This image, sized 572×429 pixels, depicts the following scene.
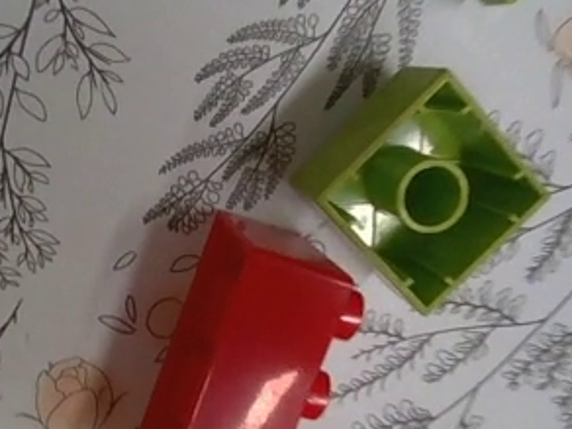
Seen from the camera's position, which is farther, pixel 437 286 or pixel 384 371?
pixel 384 371

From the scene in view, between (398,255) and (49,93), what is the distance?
2.85 inches

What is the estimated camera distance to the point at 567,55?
0.164m

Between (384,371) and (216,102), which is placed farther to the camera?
(384,371)

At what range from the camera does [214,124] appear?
0.486 ft

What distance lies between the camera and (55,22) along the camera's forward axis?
0.449ft

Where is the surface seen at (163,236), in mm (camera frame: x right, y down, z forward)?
(-24, 4, 150)

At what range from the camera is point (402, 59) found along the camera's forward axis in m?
0.155

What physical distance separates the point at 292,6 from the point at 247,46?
0.037ft

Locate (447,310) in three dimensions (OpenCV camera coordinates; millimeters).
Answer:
(35, 21, 170)

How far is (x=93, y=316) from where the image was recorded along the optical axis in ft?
0.491

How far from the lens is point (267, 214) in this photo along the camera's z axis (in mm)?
155

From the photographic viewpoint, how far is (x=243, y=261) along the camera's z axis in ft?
0.408

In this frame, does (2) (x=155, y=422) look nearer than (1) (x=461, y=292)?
Yes

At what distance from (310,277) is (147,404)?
54 mm

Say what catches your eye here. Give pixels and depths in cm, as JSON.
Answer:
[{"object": "red brick", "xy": [234, 404], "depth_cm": 12.7}]

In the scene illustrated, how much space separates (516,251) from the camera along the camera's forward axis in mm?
171

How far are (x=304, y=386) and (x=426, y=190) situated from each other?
0.143 feet
